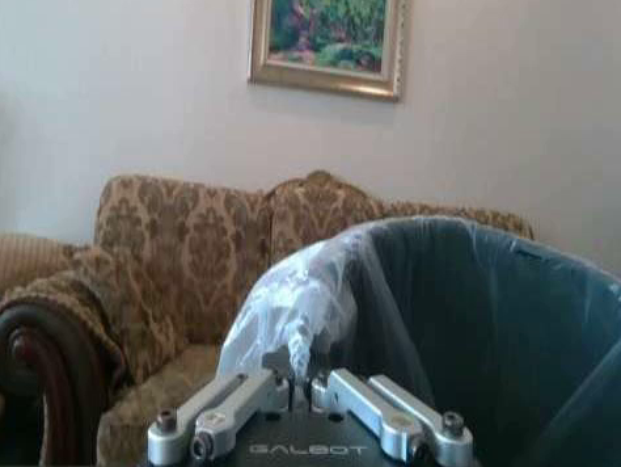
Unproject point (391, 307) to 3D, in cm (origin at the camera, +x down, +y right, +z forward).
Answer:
(3.3, 4.7, 26.2)

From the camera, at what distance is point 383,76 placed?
2.30 metres

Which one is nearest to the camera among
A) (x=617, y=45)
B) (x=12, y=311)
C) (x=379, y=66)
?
(x=12, y=311)

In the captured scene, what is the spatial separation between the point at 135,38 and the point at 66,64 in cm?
34.7

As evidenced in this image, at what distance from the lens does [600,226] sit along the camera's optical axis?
8.569 ft

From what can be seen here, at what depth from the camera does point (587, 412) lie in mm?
254

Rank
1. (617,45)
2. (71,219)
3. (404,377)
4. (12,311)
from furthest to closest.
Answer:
(617,45)
(71,219)
(12,311)
(404,377)

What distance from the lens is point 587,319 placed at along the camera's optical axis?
255mm

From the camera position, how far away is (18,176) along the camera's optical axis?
6.294ft

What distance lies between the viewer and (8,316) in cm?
112.9

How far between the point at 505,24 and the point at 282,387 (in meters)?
2.68

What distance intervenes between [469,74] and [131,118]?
1.82 meters

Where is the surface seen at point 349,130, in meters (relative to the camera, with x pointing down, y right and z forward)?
(-0.412, 0.195, 2.279)

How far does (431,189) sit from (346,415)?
2323 mm

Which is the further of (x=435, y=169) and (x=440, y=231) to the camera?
(x=435, y=169)

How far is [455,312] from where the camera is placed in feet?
0.91

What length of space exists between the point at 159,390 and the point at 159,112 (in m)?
1.18

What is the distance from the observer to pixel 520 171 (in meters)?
2.50

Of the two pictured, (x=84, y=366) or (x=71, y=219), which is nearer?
(x=84, y=366)

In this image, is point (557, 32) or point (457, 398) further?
point (557, 32)

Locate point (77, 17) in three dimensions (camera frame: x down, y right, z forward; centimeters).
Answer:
(-79.4, -114.3, 196.2)

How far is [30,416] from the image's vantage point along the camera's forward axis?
3.905ft

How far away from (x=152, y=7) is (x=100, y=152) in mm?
605
